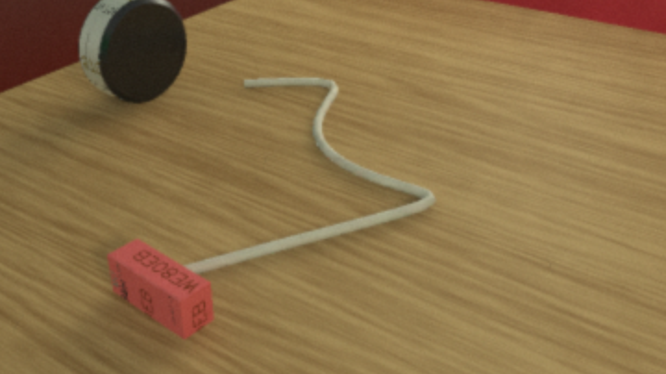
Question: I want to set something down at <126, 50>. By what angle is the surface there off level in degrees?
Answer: 90°

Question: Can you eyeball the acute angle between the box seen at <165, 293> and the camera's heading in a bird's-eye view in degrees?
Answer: 51°

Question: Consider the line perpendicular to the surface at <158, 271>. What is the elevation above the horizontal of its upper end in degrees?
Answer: 89°

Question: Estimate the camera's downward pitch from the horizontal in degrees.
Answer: 31°

